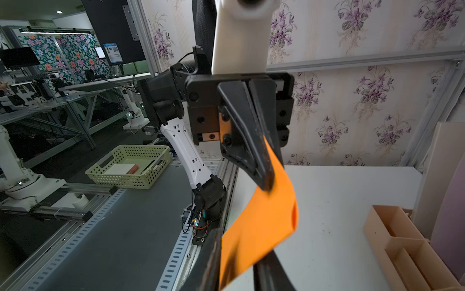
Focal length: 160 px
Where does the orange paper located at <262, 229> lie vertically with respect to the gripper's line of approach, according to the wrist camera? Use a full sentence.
In the gripper frame, the vertical correction needed to align with the orange paper is 0.019 metres up.

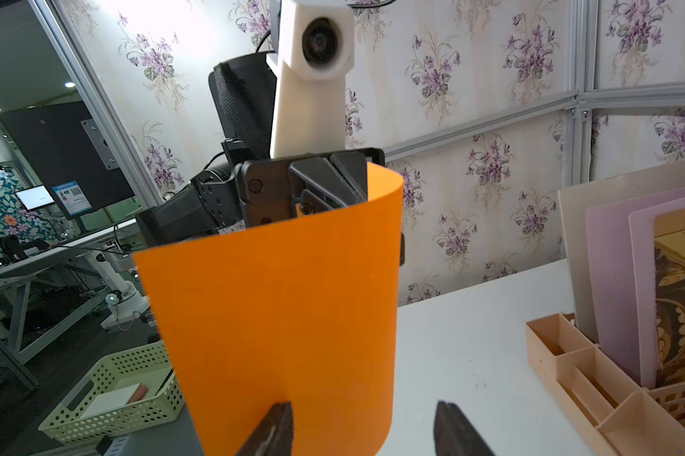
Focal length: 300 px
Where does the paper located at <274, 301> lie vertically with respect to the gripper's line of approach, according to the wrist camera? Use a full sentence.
In the gripper frame, the vertical correction needed to align with the paper located at <274, 301> is 0.036 metres up.

